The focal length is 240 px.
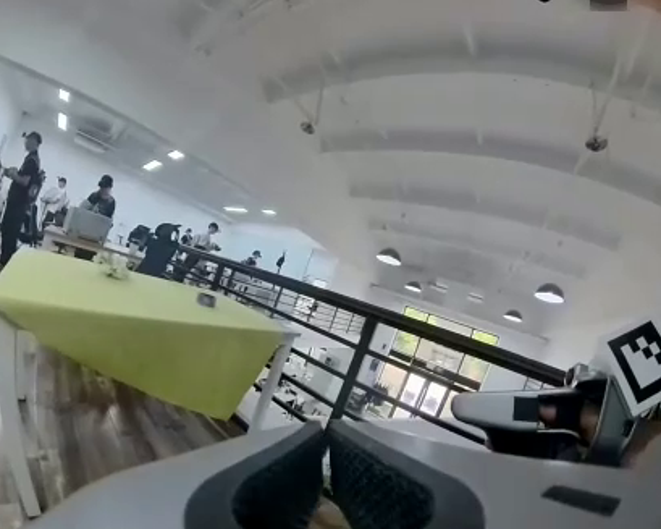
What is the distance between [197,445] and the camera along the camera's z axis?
0.947 m

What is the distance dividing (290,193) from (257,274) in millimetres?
3071

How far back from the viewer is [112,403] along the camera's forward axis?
0.936 m

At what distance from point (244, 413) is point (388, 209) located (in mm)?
5343

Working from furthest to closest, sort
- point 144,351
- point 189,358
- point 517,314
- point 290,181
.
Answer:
1. point 517,314
2. point 290,181
3. point 189,358
4. point 144,351

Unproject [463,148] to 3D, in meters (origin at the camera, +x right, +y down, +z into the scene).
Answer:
(1.934, -1.760, 3.299)

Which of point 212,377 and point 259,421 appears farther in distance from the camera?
point 259,421

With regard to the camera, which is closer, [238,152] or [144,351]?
[144,351]

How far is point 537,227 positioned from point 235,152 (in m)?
5.322

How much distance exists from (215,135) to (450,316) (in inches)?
262.57

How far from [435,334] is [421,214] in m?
4.861

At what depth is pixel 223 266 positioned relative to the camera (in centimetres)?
191.0

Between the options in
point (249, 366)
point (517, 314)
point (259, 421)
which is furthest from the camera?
point (517, 314)

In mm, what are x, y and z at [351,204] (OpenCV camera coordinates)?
(530, -1518, 6195)

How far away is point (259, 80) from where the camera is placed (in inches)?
127.12

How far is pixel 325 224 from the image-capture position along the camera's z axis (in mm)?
5469

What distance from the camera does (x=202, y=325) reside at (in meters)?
0.708

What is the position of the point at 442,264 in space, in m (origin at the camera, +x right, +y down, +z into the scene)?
(2.932, -0.054, 6.190)

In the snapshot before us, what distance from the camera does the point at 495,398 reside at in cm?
15.5

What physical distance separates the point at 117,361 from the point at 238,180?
3472 millimetres

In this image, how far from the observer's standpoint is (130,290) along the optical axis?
745 mm

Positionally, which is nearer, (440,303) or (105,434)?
(105,434)

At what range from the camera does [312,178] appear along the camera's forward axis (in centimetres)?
480.7
